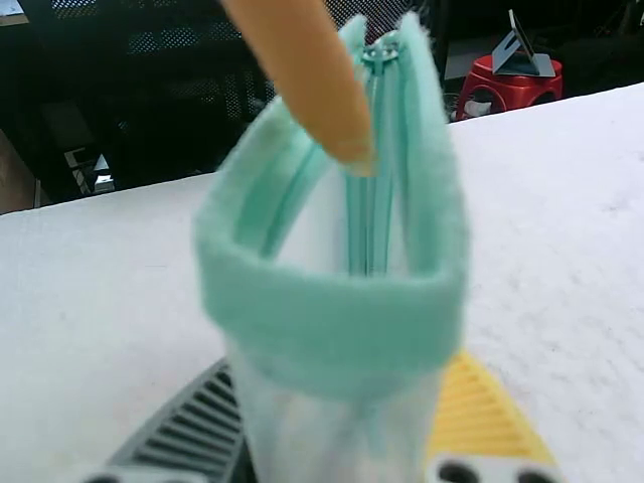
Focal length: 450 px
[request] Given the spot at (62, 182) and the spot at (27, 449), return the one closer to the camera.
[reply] The spot at (27, 449) sits closer.
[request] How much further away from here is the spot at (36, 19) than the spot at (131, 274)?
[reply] Around 0.090 metres deeper.
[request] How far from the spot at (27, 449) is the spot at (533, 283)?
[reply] 0.342 metres
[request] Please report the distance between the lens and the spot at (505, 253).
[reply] The depth is 0.365 metres.
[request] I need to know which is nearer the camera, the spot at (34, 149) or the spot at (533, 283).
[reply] That would be the spot at (533, 283).
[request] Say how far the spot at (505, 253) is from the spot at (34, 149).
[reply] That's roughly 1.445 metres.
